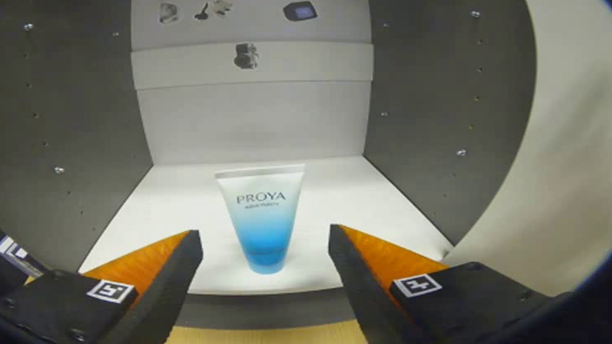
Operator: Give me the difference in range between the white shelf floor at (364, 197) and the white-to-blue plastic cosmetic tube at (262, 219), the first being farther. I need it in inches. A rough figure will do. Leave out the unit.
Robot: 7
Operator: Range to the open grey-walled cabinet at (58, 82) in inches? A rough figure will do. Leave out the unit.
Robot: 6
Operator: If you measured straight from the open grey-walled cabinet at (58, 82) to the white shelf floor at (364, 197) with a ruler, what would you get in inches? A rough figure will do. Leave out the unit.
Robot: 15
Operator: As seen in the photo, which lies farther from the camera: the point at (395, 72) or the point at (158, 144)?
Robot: point at (158, 144)
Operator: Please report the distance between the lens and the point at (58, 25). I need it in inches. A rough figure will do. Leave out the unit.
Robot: 5
